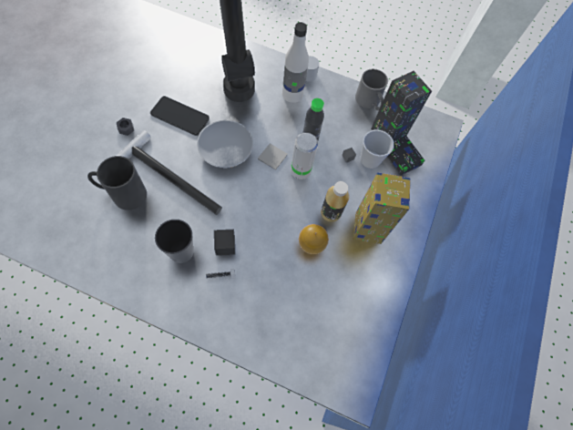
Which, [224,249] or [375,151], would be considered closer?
[224,249]

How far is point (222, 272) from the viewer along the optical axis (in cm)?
93.3

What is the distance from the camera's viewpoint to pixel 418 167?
1097 mm

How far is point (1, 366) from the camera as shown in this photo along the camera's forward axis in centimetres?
161.1

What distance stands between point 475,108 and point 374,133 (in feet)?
5.037

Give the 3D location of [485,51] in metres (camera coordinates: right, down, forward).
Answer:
(0.929, -0.765, 1.962)

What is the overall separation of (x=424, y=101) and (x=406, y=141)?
132mm

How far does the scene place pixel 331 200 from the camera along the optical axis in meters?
0.932

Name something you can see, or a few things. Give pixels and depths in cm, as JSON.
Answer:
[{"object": "cup", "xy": [377, 147], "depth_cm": 108.4}, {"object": "bowl", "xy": [225, 143], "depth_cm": 108.2}, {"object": "mug", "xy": [372, 95], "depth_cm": 111.5}]

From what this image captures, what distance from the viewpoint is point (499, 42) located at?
189.6cm

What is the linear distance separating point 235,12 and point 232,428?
1.426m

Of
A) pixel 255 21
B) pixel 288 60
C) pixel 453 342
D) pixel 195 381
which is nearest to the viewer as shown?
pixel 453 342

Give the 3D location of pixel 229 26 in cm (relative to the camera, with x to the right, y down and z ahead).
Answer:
(-13.3, -43.7, 96.7)

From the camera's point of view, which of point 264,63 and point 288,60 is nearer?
point 288,60

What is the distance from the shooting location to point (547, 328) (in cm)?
182.6

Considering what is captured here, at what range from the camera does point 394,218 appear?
86.4cm

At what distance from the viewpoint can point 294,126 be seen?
112.4cm

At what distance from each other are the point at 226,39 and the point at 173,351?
4.024ft
